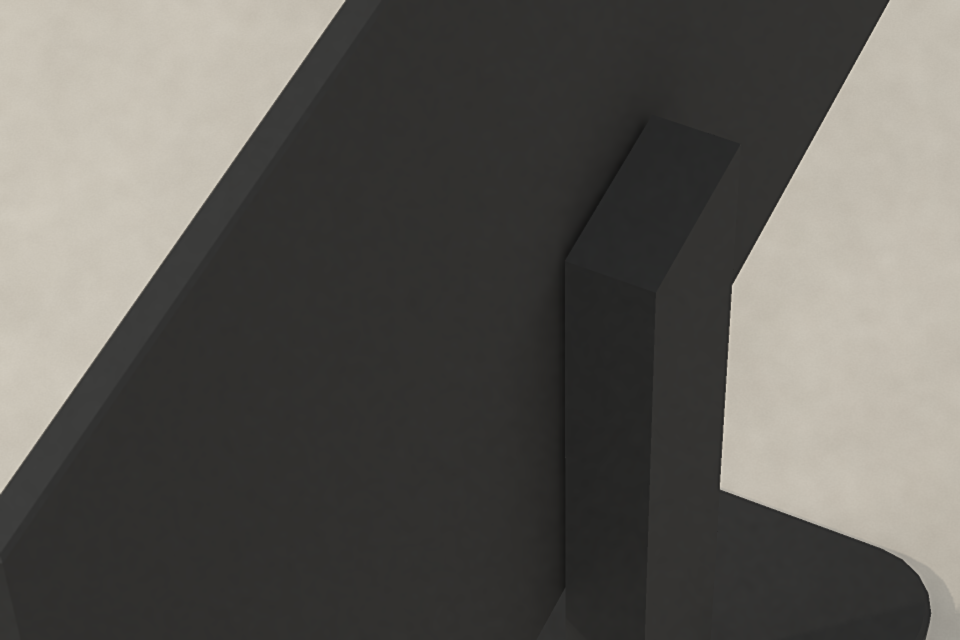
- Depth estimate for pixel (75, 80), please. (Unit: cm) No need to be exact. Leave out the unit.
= 124
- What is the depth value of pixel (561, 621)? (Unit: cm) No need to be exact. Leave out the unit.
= 106
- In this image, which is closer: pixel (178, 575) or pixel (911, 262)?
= pixel (178, 575)
